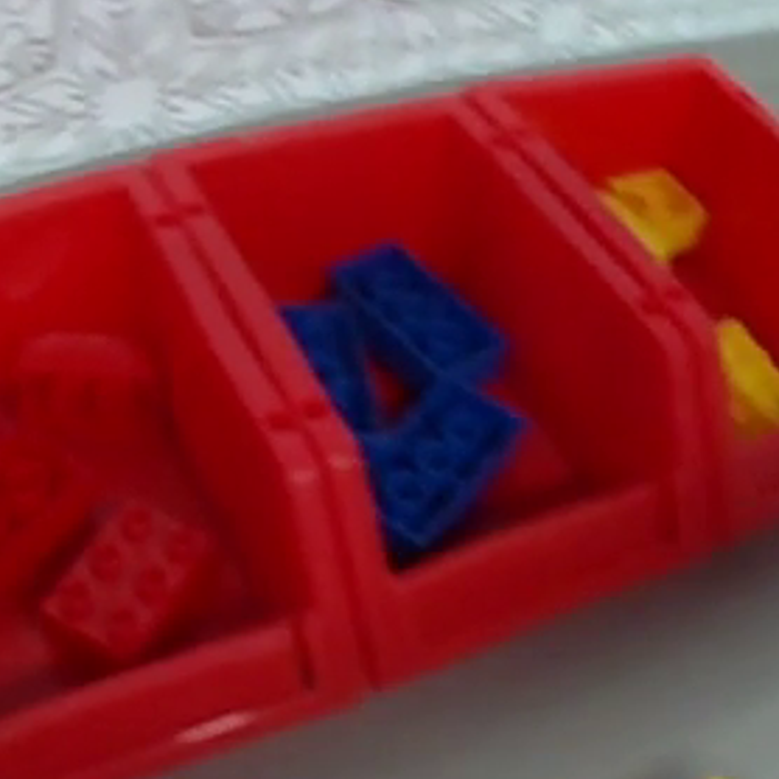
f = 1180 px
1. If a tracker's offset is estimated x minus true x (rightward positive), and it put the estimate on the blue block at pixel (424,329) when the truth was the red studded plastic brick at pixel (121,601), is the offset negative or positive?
Positive.
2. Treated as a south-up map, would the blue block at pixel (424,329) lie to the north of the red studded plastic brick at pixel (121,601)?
No.
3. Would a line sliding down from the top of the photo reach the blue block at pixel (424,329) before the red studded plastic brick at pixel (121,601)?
Yes.
